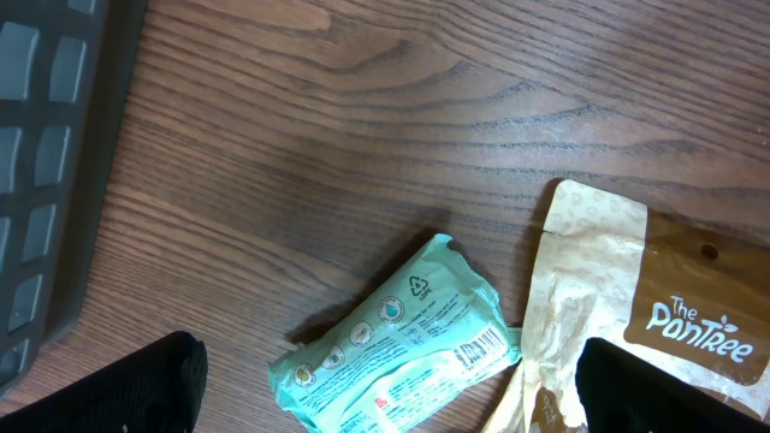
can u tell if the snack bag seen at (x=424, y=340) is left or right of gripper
Right.
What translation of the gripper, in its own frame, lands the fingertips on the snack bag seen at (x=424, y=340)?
Right 1.9 cm, down 6.7 cm and forward 7.5 cm.
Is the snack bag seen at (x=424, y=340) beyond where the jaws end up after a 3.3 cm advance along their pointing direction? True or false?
True.
